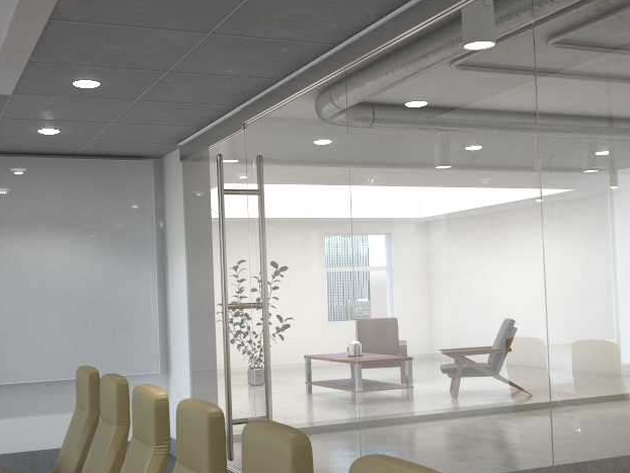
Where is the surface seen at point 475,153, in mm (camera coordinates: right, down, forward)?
(853, -440, 4796)

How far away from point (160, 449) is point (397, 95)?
2.66 metres

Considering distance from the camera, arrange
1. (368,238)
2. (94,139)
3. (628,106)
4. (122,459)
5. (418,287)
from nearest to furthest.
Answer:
(628,106), (122,459), (418,287), (368,238), (94,139)

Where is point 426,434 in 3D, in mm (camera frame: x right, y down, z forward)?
(660, 1164, 5250)

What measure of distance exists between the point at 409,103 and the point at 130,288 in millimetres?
5717

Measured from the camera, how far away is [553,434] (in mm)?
4218

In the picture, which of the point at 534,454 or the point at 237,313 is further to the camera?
the point at 237,313

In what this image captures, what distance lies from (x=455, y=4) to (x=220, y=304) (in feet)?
14.9

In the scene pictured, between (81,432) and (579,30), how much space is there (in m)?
3.65

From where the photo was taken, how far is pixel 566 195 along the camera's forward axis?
13.6ft

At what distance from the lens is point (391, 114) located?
5614 mm

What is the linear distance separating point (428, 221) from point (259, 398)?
314 centimetres

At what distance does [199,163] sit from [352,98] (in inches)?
137

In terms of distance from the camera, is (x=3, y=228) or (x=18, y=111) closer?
(x=18, y=111)

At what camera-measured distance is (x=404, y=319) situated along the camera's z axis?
548 centimetres

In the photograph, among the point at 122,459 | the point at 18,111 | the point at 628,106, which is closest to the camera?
the point at 628,106

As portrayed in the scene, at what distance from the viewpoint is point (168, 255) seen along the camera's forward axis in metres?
10.5

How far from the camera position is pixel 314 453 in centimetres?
671

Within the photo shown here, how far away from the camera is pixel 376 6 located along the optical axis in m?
5.39

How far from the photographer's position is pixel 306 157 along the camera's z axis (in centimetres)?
680

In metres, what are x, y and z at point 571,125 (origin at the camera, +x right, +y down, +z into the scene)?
(1.17, -0.51, 4.11)

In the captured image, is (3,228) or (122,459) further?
(3,228)

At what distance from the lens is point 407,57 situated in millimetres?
5433
